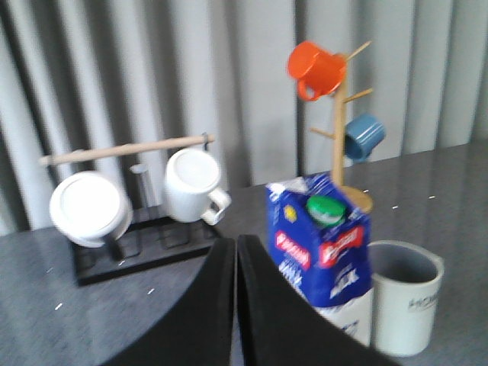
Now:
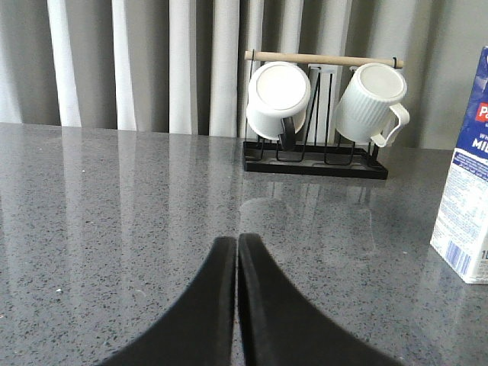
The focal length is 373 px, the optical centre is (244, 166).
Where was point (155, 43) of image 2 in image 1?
out of view
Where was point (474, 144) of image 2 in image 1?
hidden
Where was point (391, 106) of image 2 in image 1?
[209, 193]
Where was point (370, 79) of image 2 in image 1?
[185, 170]
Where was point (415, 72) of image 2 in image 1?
[231, 117]
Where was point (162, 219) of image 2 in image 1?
out of view
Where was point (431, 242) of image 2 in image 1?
hidden
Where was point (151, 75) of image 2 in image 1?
out of view
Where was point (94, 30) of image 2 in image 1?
out of view
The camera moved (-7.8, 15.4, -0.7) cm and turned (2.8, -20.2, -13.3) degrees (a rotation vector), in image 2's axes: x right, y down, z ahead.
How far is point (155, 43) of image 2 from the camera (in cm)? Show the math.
Same point in image 1: out of view, so can't triangulate
Depth by eye ≈ 73.7 cm
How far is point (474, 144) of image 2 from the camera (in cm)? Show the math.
Same point in image 1: hidden, so can't triangulate
Depth by eye ≈ 33.6 cm
